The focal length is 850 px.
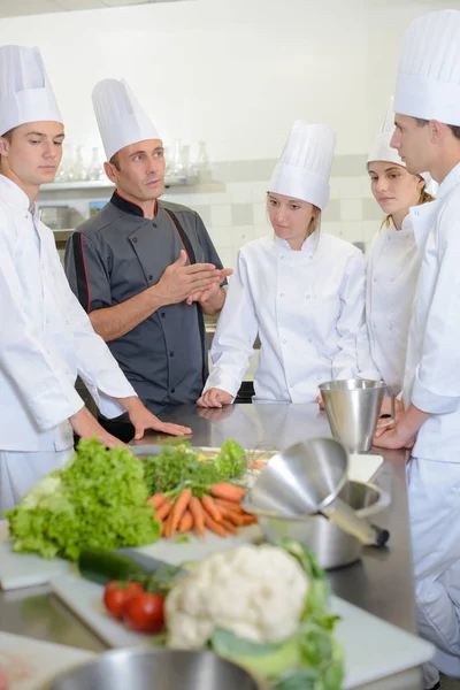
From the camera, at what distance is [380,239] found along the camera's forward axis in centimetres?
277

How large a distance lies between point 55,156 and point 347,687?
177 cm

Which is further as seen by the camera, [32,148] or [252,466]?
[32,148]

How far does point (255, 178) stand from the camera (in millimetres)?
5215

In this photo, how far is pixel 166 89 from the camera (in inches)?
207

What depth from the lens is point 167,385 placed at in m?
3.06

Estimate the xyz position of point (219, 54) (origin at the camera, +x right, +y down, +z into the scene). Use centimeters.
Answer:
(-7, -176, 517)

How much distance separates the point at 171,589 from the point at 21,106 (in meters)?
1.70

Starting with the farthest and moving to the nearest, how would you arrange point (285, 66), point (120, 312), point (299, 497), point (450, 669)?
point (285, 66) → point (120, 312) → point (450, 669) → point (299, 497)

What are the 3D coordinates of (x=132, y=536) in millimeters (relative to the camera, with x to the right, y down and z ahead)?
(-162, 319, 1422)

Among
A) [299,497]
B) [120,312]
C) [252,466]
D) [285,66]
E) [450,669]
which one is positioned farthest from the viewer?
[285,66]

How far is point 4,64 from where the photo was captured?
2.54 metres

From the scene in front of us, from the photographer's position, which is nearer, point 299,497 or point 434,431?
point 299,497

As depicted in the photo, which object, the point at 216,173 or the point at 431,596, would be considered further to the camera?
the point at 216,173

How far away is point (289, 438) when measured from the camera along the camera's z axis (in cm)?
230

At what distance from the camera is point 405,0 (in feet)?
16.3

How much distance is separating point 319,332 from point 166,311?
1.90 feet

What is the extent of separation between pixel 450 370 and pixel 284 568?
3.65 ft

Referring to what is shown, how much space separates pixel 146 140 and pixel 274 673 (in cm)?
240

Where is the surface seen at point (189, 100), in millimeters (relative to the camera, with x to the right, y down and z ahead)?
(-250, -1498, 5227)

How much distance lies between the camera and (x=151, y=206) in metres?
3.17

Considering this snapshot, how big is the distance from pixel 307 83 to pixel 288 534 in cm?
423

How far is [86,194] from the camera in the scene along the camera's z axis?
214 inches
